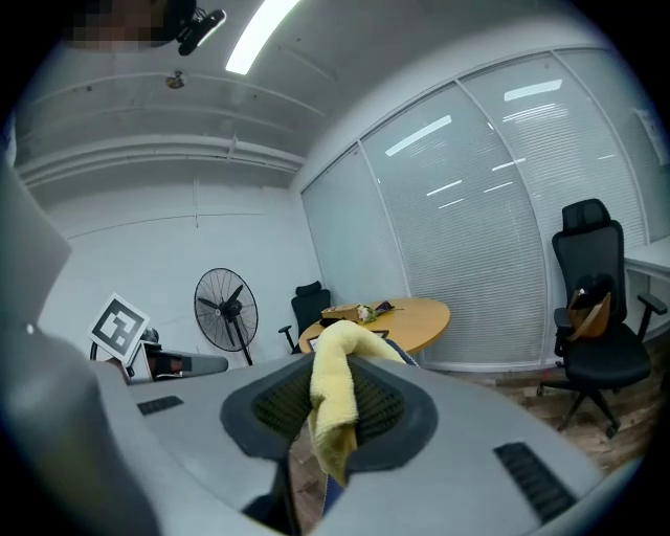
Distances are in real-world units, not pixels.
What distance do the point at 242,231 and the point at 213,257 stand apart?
44.1cm

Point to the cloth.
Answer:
[333,403]

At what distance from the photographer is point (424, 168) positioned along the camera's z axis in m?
0.977

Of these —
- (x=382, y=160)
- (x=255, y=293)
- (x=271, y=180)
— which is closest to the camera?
(x=382, y=160)

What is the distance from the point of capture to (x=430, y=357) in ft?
3.981

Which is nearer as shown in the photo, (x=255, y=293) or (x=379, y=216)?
(x=379, y=216)

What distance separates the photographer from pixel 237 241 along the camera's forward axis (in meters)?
1.604

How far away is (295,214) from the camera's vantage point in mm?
2139

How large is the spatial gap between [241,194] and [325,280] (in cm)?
154.5

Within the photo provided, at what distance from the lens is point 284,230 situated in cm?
198.7

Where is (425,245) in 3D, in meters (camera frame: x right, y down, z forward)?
(0.694, -0.214, 1.107)

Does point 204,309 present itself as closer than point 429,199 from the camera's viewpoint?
No

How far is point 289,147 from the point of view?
2.030 meters

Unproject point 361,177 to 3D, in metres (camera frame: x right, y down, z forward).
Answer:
(0.254, -0.927, 1.375)

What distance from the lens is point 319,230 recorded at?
1911mm

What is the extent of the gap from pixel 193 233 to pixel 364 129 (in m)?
2.048

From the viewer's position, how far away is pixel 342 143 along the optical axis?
1.414 meters

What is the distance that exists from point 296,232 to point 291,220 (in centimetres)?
19.5
